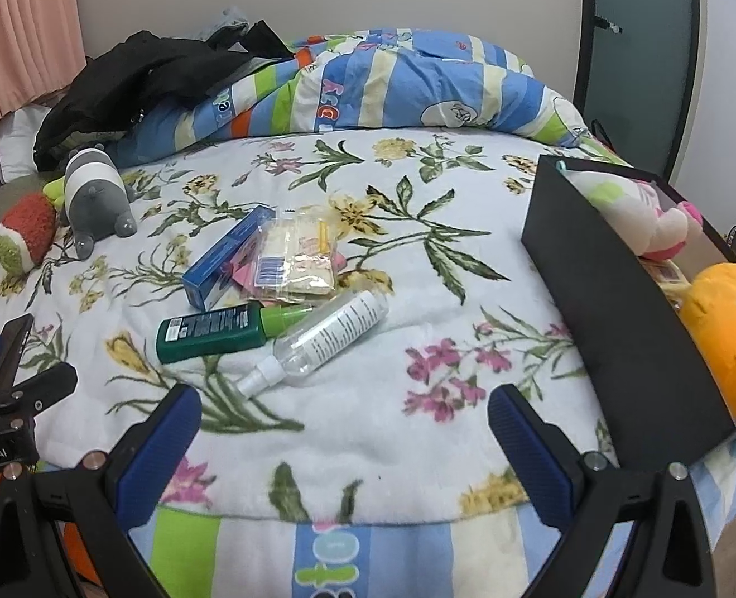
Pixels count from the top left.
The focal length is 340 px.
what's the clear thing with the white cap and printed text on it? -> it's a clear plastic bottle with a white cap.
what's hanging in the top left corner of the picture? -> a pink curtain
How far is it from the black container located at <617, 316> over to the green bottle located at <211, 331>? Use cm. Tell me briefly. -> ~33.6cm
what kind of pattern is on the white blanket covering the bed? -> it has a floral pattern with pink and yellow flowers and green leaves.
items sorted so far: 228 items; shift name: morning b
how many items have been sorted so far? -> 228 items have been sorted so far.
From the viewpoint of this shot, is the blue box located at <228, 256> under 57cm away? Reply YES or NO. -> YES
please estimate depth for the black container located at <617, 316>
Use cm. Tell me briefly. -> Estimated at 21.3cm.
